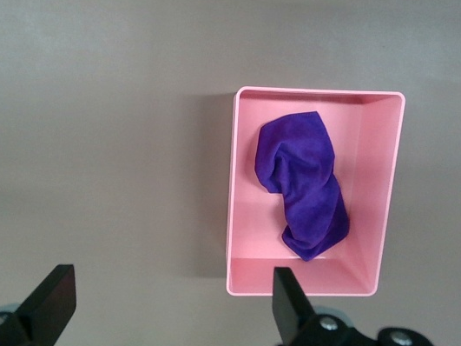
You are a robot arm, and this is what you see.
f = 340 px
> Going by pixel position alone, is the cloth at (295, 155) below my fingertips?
No.
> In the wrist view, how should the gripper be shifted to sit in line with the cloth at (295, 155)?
Roughly 172mm to the right and 8mm up.
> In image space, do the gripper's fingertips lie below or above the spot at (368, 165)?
The gripper's fingertips appear below the spot at (368, 165) in the image.
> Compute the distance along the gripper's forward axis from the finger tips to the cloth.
Something like 394mm.
